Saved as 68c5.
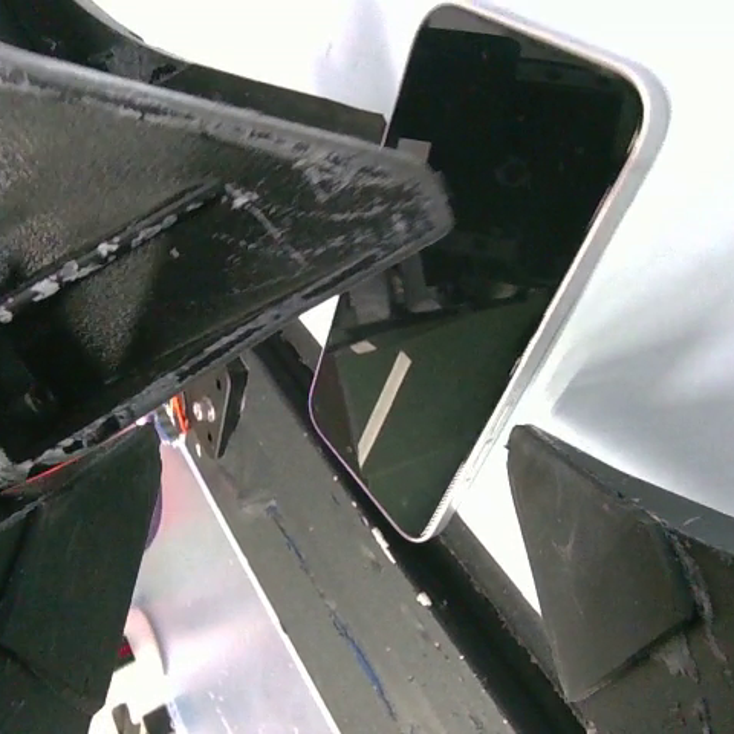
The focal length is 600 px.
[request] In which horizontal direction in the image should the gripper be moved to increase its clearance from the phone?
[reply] left
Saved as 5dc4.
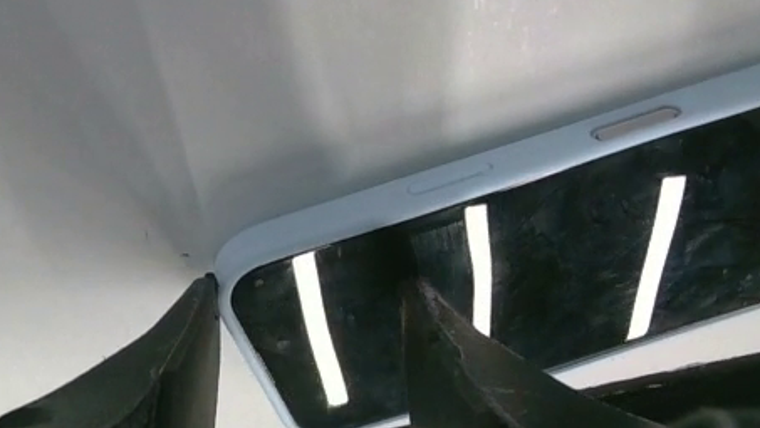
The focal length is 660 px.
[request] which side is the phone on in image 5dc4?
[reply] right
